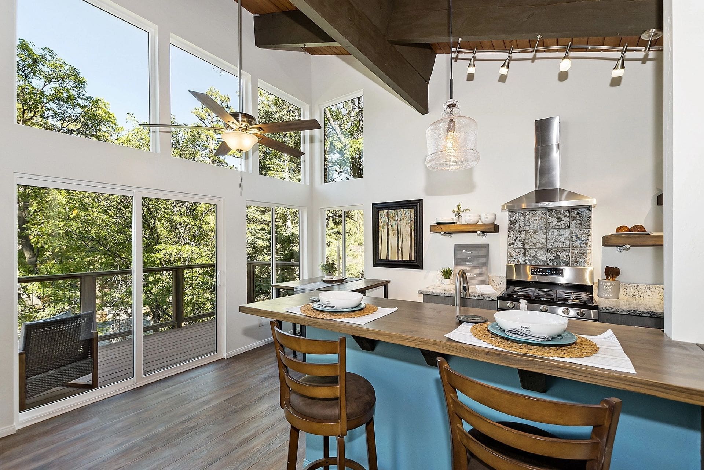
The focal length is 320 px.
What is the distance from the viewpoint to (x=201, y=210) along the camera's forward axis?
3.97 m

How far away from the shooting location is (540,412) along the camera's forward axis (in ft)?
2.75

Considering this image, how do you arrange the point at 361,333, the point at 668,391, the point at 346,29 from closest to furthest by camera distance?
the point at 668,391
the point at 361,333
the point at 346,29

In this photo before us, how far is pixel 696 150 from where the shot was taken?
4.09 feet

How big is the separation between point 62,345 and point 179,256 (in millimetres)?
1276

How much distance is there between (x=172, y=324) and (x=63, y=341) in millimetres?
968

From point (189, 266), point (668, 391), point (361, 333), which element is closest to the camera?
point (668, 391)

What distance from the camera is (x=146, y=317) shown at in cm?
345

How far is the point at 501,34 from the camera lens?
286 cm

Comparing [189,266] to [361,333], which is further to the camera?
[189,266]

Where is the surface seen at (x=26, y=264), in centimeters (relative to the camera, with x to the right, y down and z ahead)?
(-268, 25, 268)

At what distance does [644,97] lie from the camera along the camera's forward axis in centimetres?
334

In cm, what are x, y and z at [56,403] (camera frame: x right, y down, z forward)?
(-255, 146, 281)

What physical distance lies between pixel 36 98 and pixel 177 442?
3050mm

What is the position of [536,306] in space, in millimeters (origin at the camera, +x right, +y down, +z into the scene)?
(1806, 699, 3186)

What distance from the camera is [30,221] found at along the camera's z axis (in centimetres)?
271

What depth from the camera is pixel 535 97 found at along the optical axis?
3850 mm

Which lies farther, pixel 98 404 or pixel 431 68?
pixel 431 68

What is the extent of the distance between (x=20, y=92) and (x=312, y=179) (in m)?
3.65

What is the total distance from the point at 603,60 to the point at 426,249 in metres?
2.88

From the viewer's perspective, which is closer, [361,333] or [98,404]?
[361,333]

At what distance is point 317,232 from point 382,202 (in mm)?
1355

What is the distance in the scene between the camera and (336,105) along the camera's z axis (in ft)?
18.3
